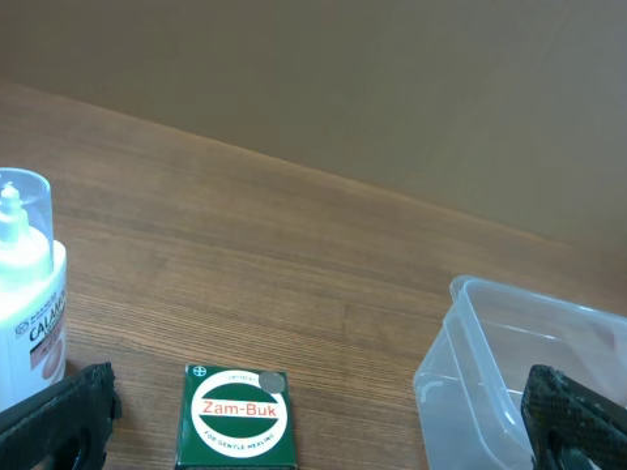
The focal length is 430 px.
Determine if the end effector, advanced 14 cm along its pointing direction, would still be short of the green Zam-Buk box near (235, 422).
(A) Yes (B) No
=> (B) No
Is the green Zam-Buk box leftward or rightward of the gripper?
(A) right (B) left
=> (B) left
Where does the container near (511, 330) sit laterally compared with the fingertips?
(A) 14 cm right (B) 14 cm left
=> (A) 14 cm right
Tell me how much farther the gripper must advance to line up with the container near (511, 330).
(A) 6 cm (B) 33 cm (C) 10 cm (D) 18 cm
=> (D) 18 cm
